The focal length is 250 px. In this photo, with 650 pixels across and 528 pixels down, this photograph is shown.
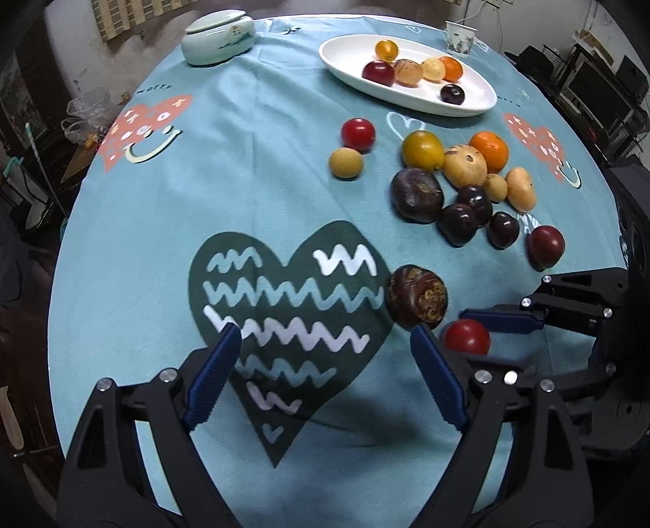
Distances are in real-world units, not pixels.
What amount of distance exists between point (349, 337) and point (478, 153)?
0.626 ft

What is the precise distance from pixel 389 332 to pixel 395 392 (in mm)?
39

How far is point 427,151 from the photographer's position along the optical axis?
177mm

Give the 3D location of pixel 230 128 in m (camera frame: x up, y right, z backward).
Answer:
(0.128, -0.094, -0.212)

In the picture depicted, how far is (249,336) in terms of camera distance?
14.3 cm

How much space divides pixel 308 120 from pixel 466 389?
0.25 m

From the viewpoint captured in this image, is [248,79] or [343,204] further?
[248,79]

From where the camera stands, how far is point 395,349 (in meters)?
0.14

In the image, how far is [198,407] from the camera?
0.06 meters

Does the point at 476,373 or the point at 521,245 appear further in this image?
the point at 521,245

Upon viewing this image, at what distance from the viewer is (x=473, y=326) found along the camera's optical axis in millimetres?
128

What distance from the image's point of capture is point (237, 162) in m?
0.20

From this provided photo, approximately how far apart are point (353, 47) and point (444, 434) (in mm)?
474

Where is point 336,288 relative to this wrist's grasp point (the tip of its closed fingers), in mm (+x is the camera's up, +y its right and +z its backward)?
(15, 8, -26)

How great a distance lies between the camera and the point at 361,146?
19.9 cm

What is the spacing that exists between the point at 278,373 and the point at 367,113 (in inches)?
9.68

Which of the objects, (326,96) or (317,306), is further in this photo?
(326,96)

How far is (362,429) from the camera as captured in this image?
123 millimetres

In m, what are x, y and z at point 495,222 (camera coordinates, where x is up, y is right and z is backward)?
(0.028, 0.137, -0.166)

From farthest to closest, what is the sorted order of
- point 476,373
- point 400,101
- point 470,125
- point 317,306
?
point 470,125, point 400,101, point 317,306, point 476,373

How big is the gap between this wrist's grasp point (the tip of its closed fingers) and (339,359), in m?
0.03

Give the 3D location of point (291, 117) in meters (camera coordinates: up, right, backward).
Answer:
(0.140, -0.033, -0.222)

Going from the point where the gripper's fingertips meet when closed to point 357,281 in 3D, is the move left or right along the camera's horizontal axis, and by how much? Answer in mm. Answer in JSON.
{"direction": "right", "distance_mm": 21}

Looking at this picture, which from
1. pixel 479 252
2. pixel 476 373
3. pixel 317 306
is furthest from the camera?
pixel 479 252

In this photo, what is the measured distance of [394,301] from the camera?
0.467 ft

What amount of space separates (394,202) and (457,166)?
0.228 ft

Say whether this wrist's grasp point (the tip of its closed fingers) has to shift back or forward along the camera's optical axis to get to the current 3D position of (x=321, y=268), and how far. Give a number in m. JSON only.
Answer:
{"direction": "forward", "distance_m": 0.031}
